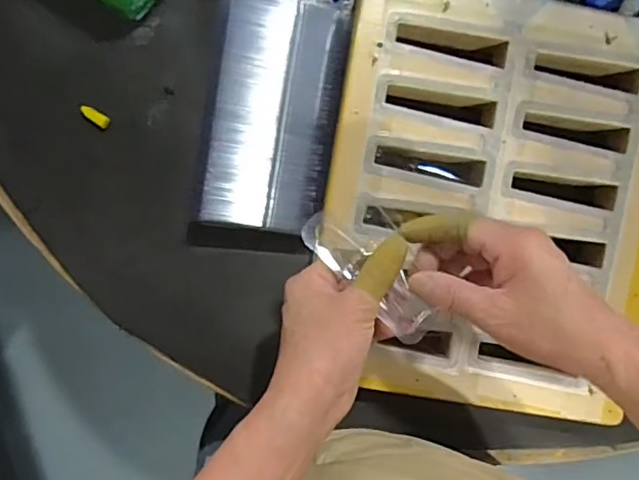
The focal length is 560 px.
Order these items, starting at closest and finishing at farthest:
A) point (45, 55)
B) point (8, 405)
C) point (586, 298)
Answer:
point (586, 298)
point (45, 55)
point (8, 405)

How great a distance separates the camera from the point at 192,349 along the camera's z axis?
49.4 centimetres

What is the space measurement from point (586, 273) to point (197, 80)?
371 millimetres

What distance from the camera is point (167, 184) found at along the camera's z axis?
19.18 inches

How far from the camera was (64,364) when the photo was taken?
1.245 m

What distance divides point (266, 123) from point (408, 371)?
0.241 metres

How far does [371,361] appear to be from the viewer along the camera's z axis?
47.1cm

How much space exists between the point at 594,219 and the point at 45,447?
124.5 cm

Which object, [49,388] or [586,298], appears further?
[49,388]

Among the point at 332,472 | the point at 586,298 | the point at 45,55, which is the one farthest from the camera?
the point at 45,55

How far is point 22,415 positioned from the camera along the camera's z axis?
1.212 m

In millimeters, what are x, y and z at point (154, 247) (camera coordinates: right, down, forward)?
(-144, 7, 486)

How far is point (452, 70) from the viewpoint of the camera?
47.9 centimetres

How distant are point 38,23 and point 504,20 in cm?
38.3

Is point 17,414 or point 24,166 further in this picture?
point 17,414

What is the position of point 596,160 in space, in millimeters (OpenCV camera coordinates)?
(234, -66, 489)

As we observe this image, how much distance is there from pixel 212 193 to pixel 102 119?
116 mm

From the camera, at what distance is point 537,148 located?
484 millimetres

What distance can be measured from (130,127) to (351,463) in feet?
1.075

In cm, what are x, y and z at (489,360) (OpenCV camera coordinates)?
(14.7, 10.6, 48.5)

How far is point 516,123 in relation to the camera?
48.2 centimetres

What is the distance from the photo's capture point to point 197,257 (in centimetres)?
49.2

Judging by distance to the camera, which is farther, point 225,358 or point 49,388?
point 49,388
